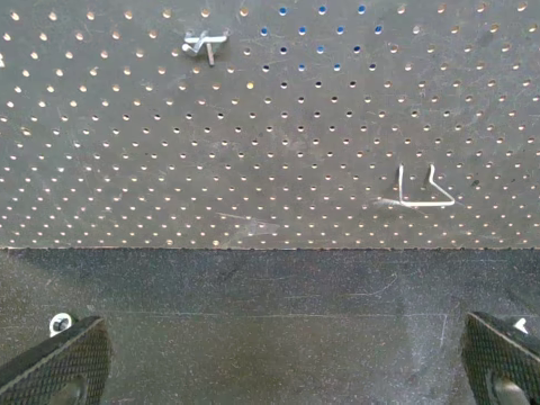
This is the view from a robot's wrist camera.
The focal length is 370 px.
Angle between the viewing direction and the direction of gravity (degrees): 37
